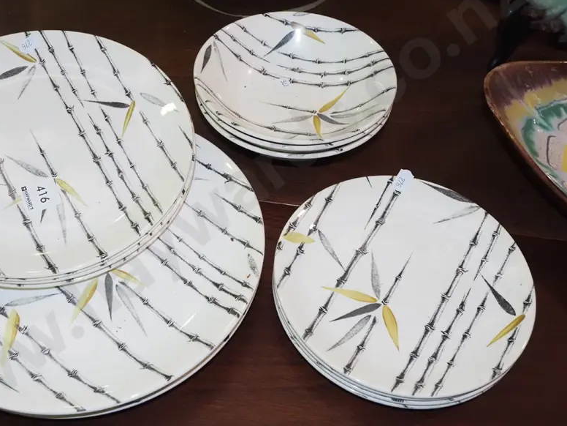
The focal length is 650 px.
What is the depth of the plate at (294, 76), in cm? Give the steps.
Opposite edges: (193, 85), (397, 85)
Actual size ≈ 17.2 cm
Size in the image = 397 - 193 = 204 px
Distance = focal length · actual size / size in the image = 650 · 17.2 / 204 = 54.8 cm
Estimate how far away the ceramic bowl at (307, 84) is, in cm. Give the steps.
Opposite edges: (193, 84), (397, 84)
Actual size ≈ 17.2 cm
Size in the image = 397 - 193 = 204 px
Distance = focal length · actual size / size in the image = 650 · 17.2 / 204 = 54.8 cm
